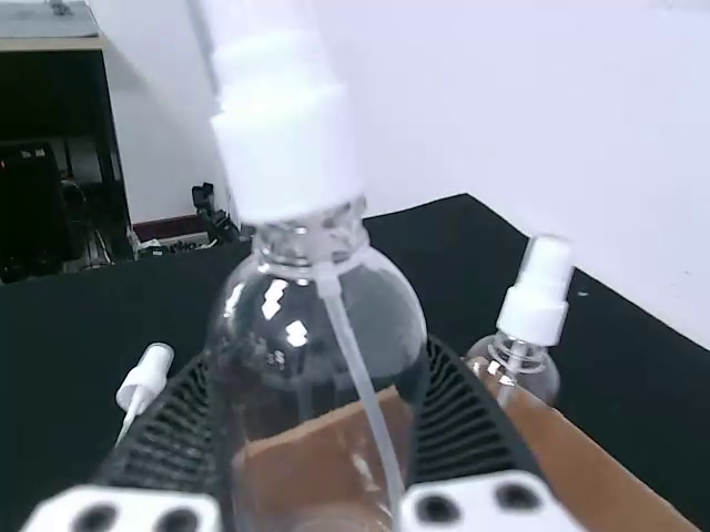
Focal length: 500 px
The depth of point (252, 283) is 10.1 cm.
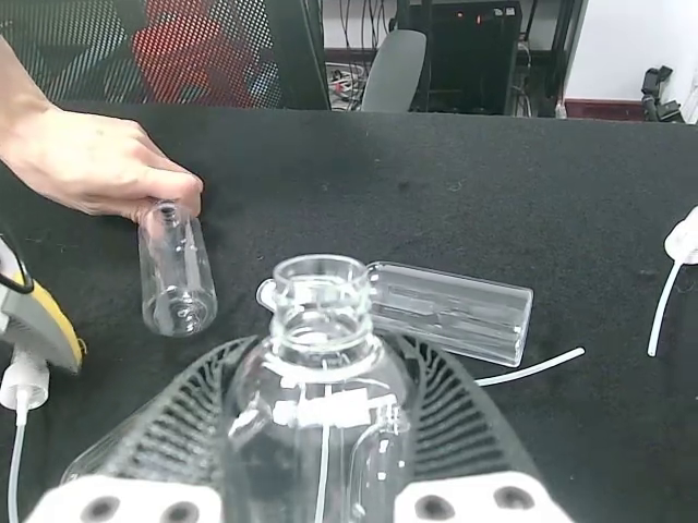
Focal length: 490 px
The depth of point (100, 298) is 30.9 cm.
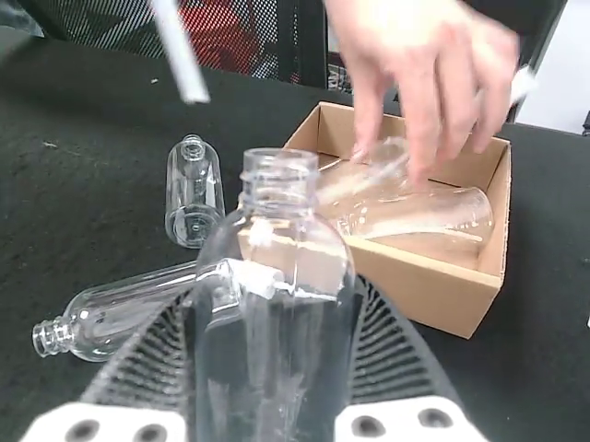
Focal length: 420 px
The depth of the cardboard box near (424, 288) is 24.7 cm.
